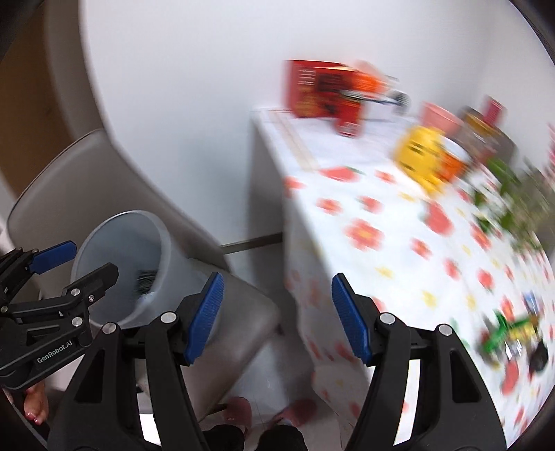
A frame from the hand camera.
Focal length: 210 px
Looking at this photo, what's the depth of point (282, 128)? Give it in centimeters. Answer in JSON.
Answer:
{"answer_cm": 50.8}
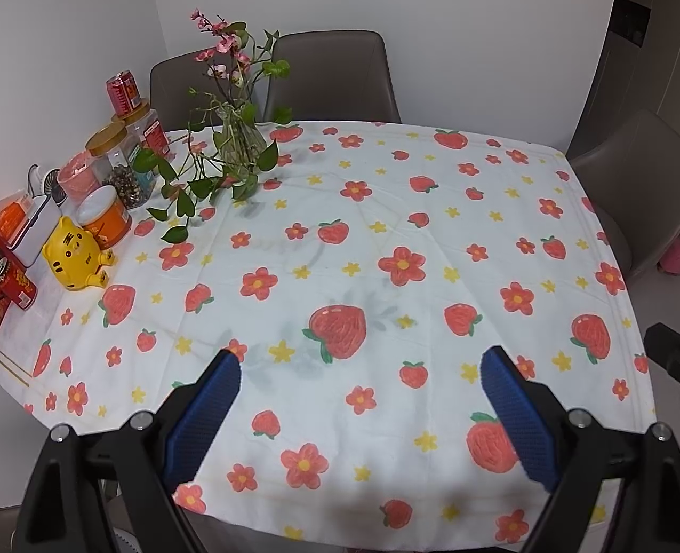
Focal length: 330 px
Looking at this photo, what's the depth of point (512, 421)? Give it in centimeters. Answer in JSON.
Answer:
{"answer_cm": 8.3}
